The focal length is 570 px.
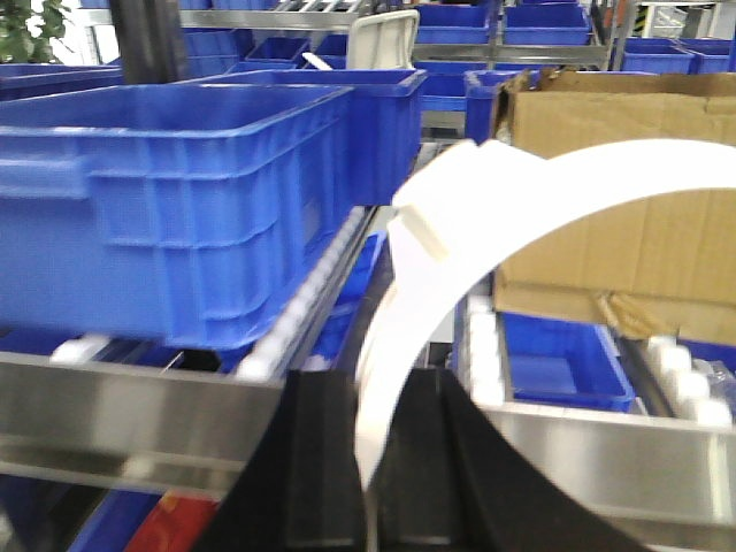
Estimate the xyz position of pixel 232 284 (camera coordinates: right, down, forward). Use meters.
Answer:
(-0.101, 0.021, 0.430)

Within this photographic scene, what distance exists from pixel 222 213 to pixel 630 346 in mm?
357

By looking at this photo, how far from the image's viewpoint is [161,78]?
0.828 m

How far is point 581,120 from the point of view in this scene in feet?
1.439

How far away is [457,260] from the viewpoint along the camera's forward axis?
0.328 ft

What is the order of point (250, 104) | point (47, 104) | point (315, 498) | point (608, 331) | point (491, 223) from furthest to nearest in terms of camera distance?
point (250, 104) → point (47, 104) → point (608, 331) → point (491, 223) → point (315, 498)

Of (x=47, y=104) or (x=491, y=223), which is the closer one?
(x=491, y=223)

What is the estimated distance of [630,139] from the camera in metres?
0.434

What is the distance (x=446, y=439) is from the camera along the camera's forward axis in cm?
9.1

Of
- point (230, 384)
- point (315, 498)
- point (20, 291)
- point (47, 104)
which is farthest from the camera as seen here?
point (47, 104)

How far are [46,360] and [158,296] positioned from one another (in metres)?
0.082

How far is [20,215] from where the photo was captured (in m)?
0.414

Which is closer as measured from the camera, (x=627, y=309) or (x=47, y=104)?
(x=627, y=309)

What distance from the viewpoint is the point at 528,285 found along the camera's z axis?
0.492 meters

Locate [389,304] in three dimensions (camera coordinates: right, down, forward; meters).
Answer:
(0.004, 0.009, 0.108)

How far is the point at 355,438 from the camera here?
94 mm

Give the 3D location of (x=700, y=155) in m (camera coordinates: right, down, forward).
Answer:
(0.066, -0.020, 0.113)

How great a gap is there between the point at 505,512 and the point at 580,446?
0.987 ft

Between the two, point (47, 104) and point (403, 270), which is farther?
point (47, 104)

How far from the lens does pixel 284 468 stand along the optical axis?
8.3 centimetres

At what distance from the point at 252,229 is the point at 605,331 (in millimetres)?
338

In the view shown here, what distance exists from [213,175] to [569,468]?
298 mm
